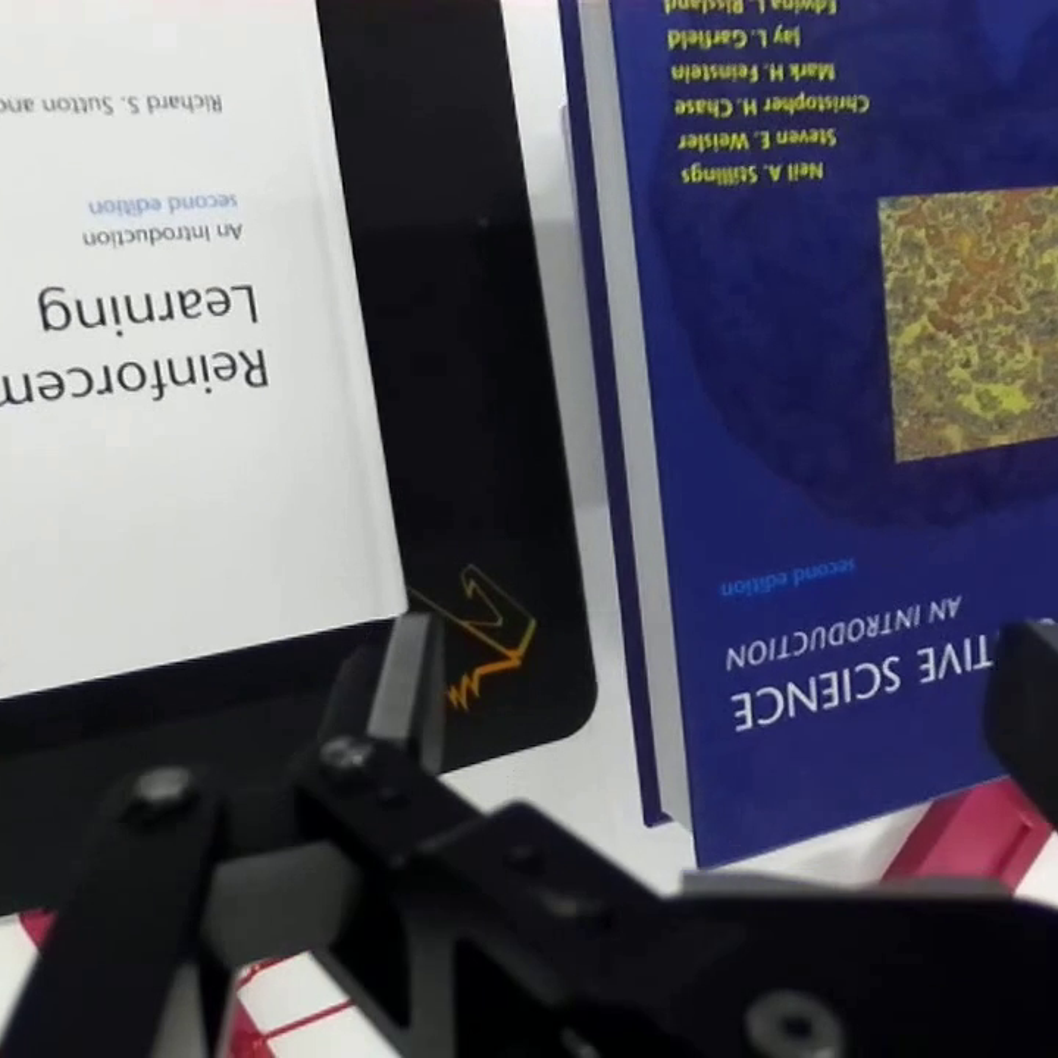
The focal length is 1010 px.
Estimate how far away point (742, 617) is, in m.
0.276
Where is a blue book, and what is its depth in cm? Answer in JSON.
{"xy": [864, 159], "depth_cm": 27.6}
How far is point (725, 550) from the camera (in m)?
0.272
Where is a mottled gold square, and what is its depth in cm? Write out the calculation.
Location: (982, 247)
Opposite edges: (978, 192), (995, 446)
Span in the image = √((995 − 978)² + (446 − 192)²) = 255 px
Physical span ≈ 7.4 cm
Distance from the camera = focal length × physical span / span in the image = 1010 × 7.4 / 255 = 29.3 cm
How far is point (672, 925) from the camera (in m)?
0.083
